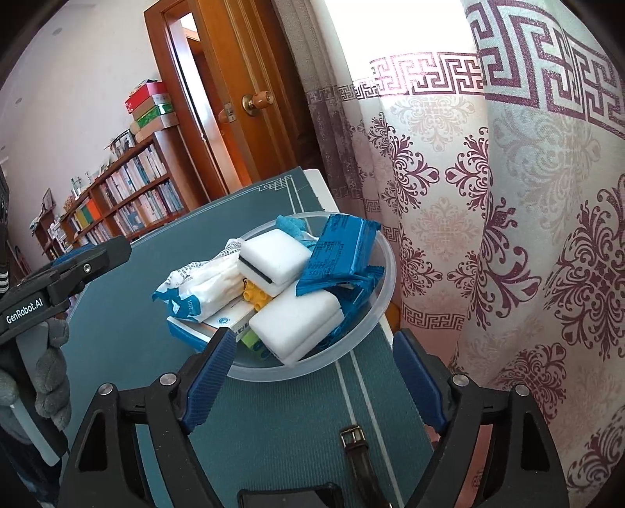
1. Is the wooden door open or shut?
Open
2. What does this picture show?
A gripper's dark fingers reach toward a clear plastic bowl of white blocks and blue and white packets on a teal surface, with a patterned curtain, a wooden door and bookshelves around it.
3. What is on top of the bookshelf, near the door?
A stack of boxes
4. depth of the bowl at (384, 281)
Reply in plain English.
That's 19.7 centimetres.
